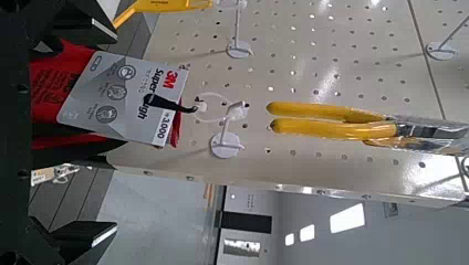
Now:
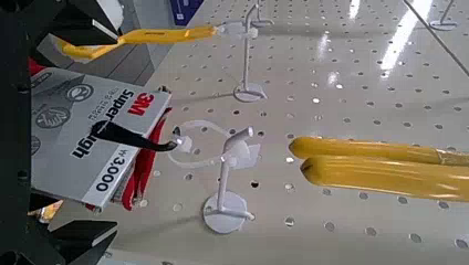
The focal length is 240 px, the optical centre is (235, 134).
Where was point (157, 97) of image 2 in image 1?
[180, 74]
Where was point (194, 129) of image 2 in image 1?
[197, 84]
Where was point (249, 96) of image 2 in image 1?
[239, 53]
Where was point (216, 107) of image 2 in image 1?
[213, 64]
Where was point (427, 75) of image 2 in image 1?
[386, 33]
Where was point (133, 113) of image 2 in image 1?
[166, 87]
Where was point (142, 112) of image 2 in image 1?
[172, 85]
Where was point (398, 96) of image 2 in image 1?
[358, 53]
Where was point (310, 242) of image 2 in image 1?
[279, 161]
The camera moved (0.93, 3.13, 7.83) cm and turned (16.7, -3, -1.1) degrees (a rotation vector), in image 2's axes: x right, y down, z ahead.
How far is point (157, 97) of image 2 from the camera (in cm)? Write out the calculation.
In image 1: (180, 74)
Lens distortion: small
With the camera's turn undone = (180, 74) rotated by (-16.7, 3, 1.1) degrees = (195, 145)
Parallax in y = 145 − 97 = 48 px
Pixels from centre = 145 − 134 = 11 px
Depth = (focal length × move down − pixels from centre × move ahead) / parallax = (240 × 3.13 − 11 × 7.83) / 48 = (751.2 − 86.13) / 48 = 665.07 / 48 = 13.9 cm
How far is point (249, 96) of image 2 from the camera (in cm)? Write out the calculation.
In image 1: (239, 53)
Lens distortion: small
With the camera's turn undone = (239, 53) rotated by (-16.7, 3, 1.1) degrees = (252, 126)
Parallax in y = 126 − 96 = 30 px
Pixels from centre = 126 − 134 = -8 px
Depth = (focal length × move down − pixels from centre × move ahead) / parallax = (240 × 3.13 − (-8) × 7.83) / 30 = (751.2 − (-62.64)) / 30 = 813.84 / 30 = 27.1 cm
